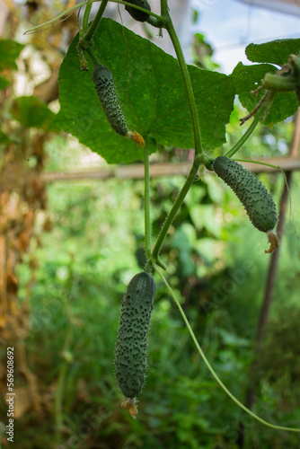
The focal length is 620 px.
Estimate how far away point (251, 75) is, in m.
0.491
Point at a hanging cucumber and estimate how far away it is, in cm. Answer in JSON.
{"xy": [134, 334], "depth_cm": 39.3}
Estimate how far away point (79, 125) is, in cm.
53.8
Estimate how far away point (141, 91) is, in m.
0.496
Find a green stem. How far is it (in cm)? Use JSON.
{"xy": [187, 85], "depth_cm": 40.9}
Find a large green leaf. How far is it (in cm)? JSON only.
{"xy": [140, 96], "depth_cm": 49.8}
